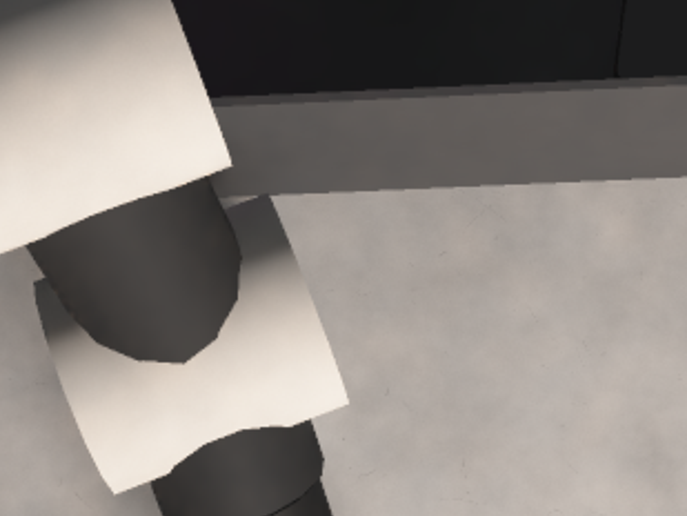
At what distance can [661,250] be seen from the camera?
1069 mm

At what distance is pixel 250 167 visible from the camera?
1.028m

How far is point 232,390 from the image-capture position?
0.712 meters

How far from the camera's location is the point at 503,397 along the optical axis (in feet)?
3.447

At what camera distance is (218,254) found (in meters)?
0.693

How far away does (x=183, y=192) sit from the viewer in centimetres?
66.4
